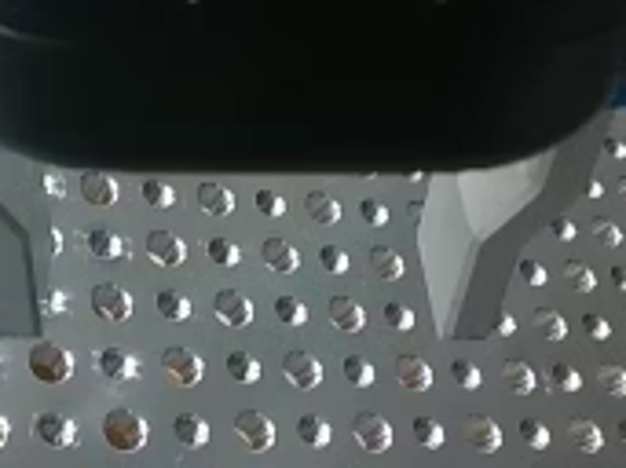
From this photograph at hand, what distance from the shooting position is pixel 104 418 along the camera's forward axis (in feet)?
0.712

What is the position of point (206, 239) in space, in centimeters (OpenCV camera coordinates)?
(-2.4, 0.1, 25.0)

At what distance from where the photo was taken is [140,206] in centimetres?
24.6

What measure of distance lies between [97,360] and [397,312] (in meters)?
0.076

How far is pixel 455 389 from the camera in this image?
0.855 feet

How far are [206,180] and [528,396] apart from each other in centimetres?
9.1

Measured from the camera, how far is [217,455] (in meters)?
0.224

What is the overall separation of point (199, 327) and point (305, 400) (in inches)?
1.09

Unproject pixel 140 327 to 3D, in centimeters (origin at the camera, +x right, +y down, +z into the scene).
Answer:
(-3.6, 2.0, 23.1)

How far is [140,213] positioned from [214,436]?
0.053m

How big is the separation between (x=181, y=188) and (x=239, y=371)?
0.150 ft

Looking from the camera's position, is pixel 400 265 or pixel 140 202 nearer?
pixel 140 202

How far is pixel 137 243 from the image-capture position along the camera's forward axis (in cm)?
24.0

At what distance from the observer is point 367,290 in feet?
0.865

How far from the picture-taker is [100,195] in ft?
0.803

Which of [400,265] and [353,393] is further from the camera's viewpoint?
[400,265]

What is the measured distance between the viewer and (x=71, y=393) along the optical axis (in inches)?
8.50

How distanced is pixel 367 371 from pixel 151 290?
5.2cm

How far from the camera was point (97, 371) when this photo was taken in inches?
8.70

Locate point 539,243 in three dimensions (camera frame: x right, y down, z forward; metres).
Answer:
(0.058, 0.002, 0.297)
